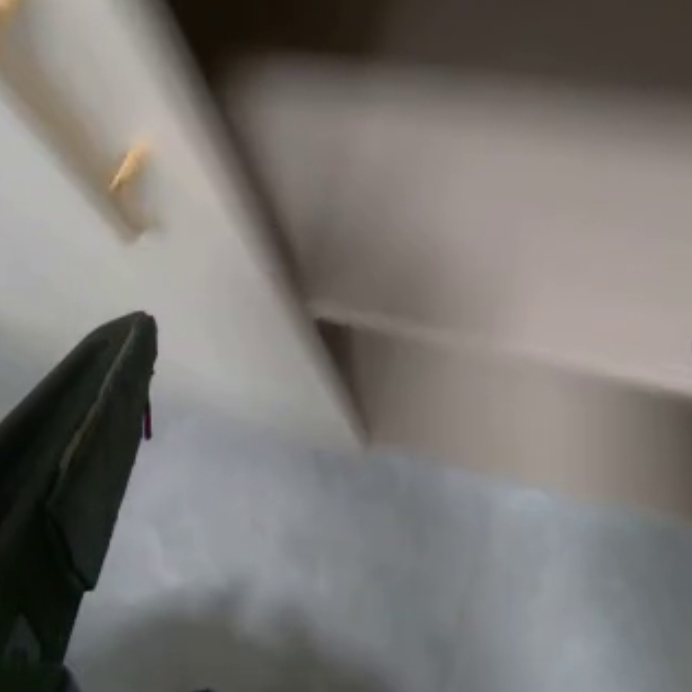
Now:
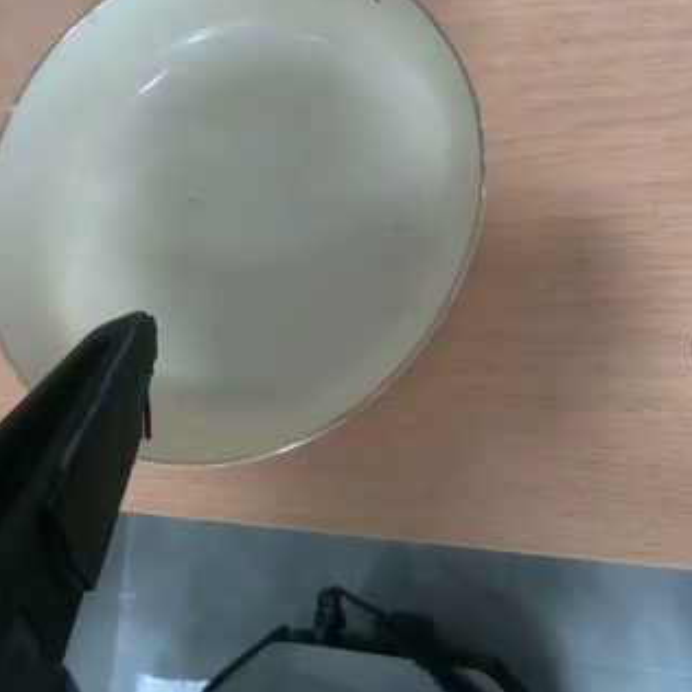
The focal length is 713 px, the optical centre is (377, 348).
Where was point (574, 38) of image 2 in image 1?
out of view
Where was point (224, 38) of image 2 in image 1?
out of view
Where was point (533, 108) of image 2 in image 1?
out of view
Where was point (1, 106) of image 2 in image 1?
out of view
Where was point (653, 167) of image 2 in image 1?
out of view
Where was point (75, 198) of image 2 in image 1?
out of view
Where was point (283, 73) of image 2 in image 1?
out of view
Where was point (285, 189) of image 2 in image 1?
out of view
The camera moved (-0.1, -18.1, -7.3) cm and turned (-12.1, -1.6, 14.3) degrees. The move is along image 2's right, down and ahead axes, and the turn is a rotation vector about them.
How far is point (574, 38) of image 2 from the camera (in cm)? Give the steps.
In image 1: out of view, so can't triangulate
Depth by eye: about 19.4 cm
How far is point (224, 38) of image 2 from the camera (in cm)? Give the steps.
In image 1: out of view, so can't triangulate
Depth by eye: about 21.8 cm
